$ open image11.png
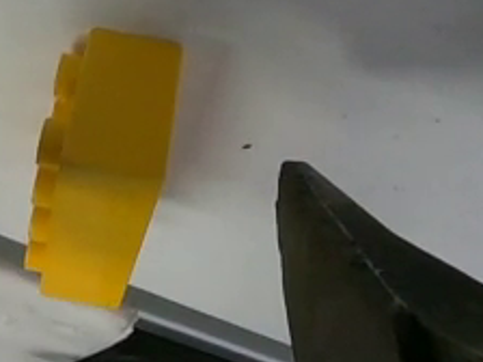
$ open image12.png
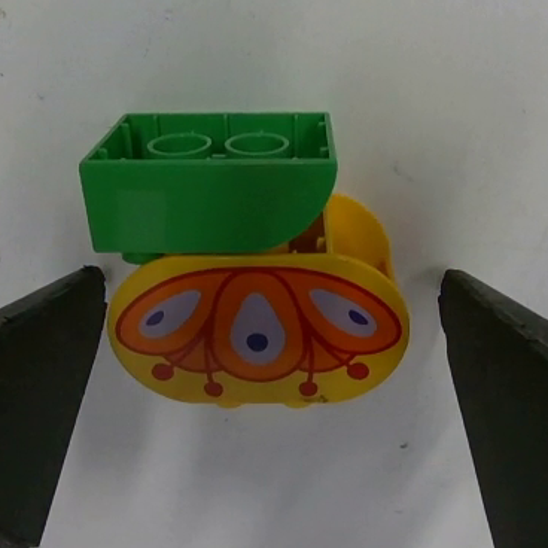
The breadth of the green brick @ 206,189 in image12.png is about 5cm.
